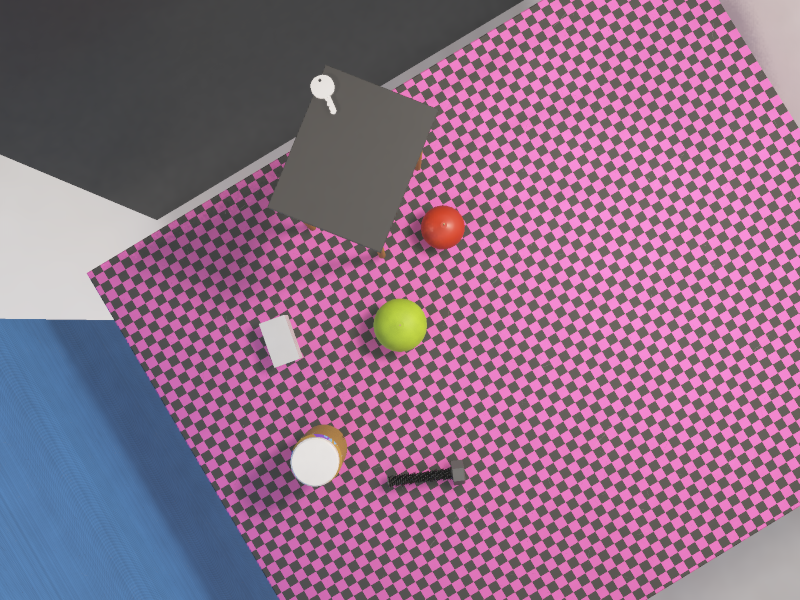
Estimate the camera's range to the key at pixel [324, 90].
a. 34.0 in
b. 16.6 in
a.
Estimate the camera's range to the jar at pixel [318, 455].
a. 39.5 in
b. 82.7 in
a.
Estimate the camera's range to the block at pixel [280, 340].
a. 43.1 in
b. 26.0 in
a.
Estimate the camera's range to the bolt at pixel [431, 475].
a. 123.9 in
b. 43.2 in
c. 209.8 in
d. 73.2 in
b.
